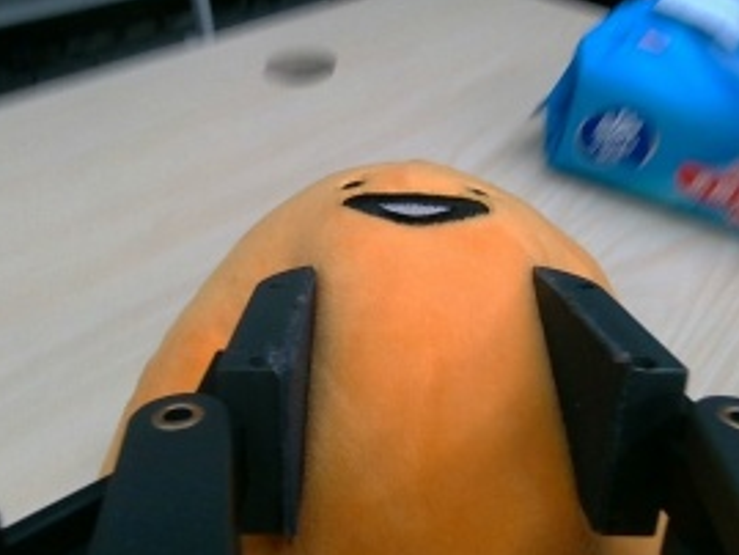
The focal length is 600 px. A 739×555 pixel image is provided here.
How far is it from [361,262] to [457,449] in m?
0.033

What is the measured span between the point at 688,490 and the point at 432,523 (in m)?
0.031

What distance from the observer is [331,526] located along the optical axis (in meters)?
0.077

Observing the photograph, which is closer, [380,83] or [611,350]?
[611,350]

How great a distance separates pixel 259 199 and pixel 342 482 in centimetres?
23.7

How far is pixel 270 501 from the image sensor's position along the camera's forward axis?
72mm

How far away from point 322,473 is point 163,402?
24 millimetres

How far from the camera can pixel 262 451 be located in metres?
0.071

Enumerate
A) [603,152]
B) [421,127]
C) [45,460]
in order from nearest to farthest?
[45,460] < [603,152] < [421,127]

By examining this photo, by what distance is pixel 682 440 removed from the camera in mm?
70

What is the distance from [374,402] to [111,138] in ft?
1.042

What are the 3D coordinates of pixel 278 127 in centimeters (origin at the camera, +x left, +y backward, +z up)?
(5.3, -35.2, 8.8)

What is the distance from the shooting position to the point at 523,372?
0.289ft

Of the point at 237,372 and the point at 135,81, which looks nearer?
the point at 237,372

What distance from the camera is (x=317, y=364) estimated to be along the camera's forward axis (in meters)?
0.086

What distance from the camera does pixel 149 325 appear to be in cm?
23.8

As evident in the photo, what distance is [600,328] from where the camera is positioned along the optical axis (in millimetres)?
79

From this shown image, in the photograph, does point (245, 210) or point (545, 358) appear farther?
point (245, 210)

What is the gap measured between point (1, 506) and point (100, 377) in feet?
0.169

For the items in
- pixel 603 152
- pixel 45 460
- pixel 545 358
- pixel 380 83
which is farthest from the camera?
pixel 380 83

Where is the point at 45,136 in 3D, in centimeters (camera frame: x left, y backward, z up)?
(19.0, -34.8, 8.3)

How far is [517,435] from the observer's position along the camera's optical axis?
83 mm

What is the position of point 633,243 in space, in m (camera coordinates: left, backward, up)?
(-0.121, -0.273, 0.016)
